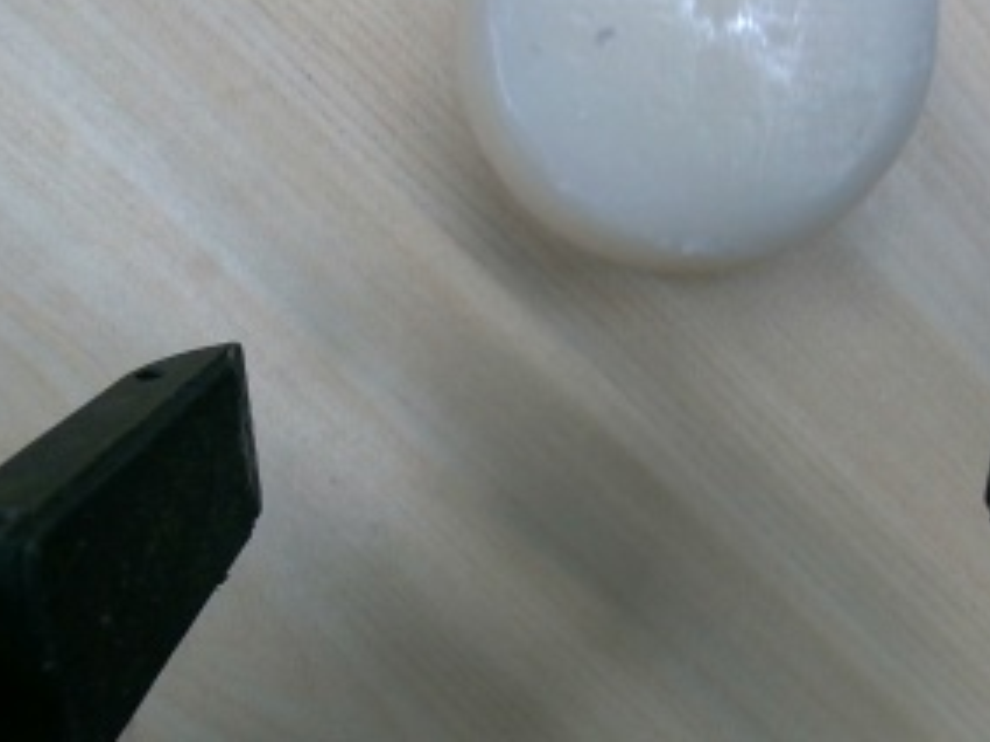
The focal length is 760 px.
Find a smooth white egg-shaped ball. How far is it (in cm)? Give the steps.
Pixel: (697, 47)
Opposite edges: (463, 85), (925, 85)
Apparent size = 925 - 463 = 462 px
Actual size ≈ 6.0 cm
Distance = focal length × actual size / apparent size = 760 × 6.0 / 462 = 9.9 cm
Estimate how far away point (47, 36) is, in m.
0.126
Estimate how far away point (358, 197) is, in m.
0.131
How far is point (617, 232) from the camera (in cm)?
9.9
